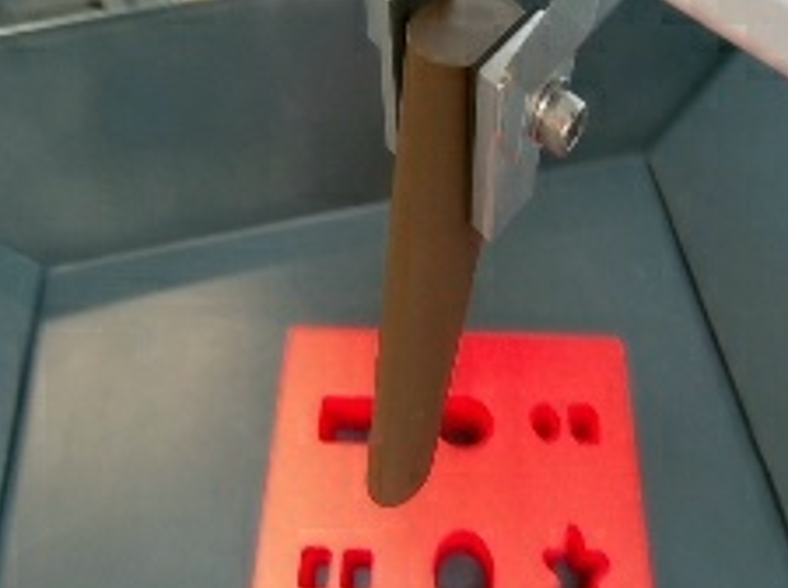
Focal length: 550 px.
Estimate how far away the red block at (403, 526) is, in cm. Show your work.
Physical size ≈ 23.0 cm
Endpoints: (260, 526), (642, 526)
Apparent size = 642 - 260 = 382 px
Depth = focal length × physical size / apparent size = 550 × 23.0 / 382 = 33.1 cm
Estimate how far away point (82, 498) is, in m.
0.384
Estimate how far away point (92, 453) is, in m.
0.397
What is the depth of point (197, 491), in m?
0.386
